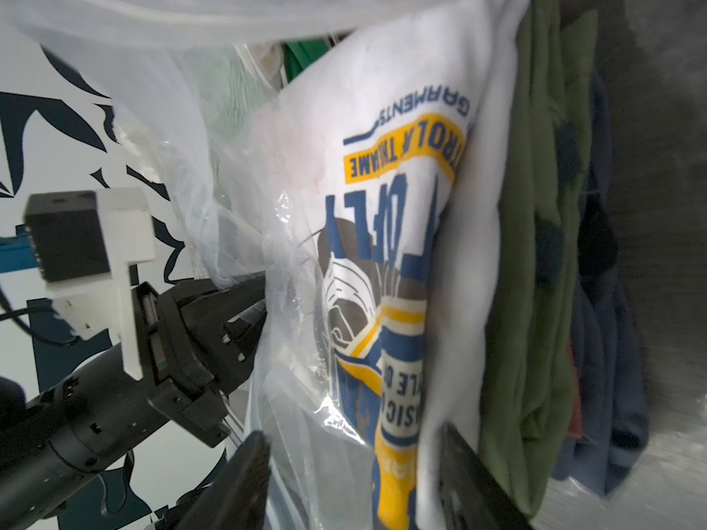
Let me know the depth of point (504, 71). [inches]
3.6 in

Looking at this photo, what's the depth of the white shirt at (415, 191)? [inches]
3.6 in

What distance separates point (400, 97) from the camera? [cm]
10.1 cm

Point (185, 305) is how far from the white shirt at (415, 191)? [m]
0.163 m

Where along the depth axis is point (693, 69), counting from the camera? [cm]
10.2 cm

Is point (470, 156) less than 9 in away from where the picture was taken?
yes

